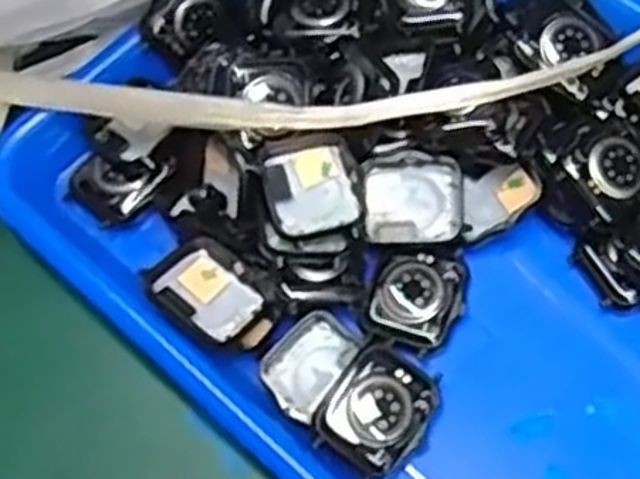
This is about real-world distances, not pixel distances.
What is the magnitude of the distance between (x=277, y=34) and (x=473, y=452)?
0.19 metres

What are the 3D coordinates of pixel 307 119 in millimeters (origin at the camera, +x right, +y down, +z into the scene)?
(-4, -47, 387)

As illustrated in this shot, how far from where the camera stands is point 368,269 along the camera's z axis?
40.2 cm

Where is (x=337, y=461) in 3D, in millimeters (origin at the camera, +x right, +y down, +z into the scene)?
(8, 80, 365)

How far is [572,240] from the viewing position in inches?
15.59

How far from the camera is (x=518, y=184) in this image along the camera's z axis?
40.3 centimetres

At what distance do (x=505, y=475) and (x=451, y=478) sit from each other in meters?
0.02

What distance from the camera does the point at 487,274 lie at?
400mm

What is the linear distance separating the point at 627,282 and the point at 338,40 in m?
0.16

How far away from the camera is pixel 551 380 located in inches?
14.83

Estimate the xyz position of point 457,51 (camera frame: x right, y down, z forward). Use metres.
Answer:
(0.060, -0.081, 0.420)

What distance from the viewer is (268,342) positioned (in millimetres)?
392

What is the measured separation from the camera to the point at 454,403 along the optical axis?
383 mm

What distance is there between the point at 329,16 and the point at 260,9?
0.111ft

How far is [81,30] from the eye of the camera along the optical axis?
1.513 ft

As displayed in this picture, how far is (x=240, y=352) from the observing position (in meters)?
0.39

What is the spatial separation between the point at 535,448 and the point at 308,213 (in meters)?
0.12

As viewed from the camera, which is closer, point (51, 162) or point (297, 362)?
point (297, 362)

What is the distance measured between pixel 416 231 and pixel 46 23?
0.18 meters
